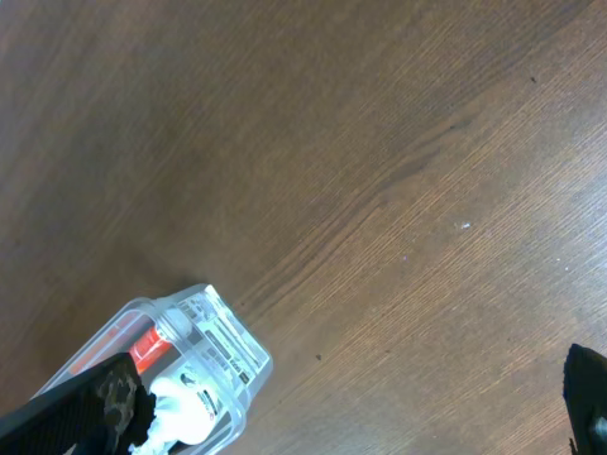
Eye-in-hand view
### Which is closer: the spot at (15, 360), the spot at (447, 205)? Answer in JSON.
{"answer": "spot at (447, 205)"}

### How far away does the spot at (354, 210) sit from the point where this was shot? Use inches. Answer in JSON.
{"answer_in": 14.2}

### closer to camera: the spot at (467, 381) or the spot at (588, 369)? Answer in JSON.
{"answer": "spot at (588, 369)"}

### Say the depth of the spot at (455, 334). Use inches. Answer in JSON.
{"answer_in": 13.8}

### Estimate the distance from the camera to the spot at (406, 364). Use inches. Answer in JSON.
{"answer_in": 14.5}

